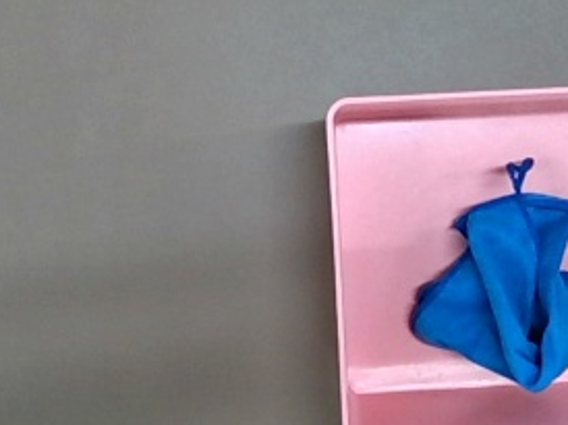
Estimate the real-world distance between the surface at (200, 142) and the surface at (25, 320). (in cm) My estimate is 19.8 cm.
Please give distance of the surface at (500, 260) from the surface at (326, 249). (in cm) My estimate is 13.3 cm.
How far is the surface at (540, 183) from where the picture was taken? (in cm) 61.7 cm from the camera.
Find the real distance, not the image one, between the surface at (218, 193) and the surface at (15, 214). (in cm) Looks like 15.9 cm.
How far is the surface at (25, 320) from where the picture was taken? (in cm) Its depth is about 63.4 cm.
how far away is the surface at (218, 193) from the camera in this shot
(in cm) Roughly 62.2 cm.
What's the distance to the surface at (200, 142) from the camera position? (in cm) Roughly 61.8 cm.
